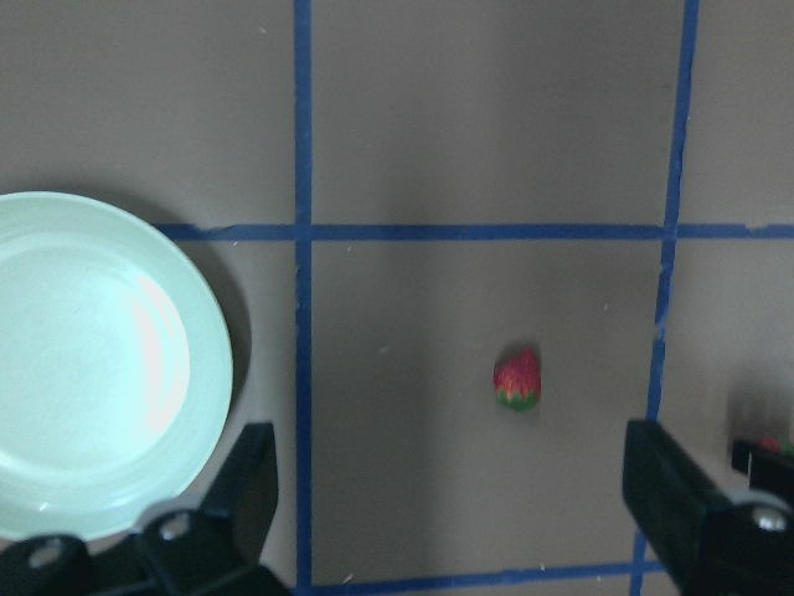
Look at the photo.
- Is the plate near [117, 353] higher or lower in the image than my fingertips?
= higher
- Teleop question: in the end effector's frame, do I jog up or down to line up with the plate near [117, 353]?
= down
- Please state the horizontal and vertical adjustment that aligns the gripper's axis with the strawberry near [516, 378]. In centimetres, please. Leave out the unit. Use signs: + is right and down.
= 5.2, 5.3
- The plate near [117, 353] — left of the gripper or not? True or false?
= true
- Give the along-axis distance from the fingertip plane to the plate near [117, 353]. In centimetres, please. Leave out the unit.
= 17.7
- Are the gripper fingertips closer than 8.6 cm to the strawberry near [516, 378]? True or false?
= false
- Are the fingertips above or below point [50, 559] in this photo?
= above
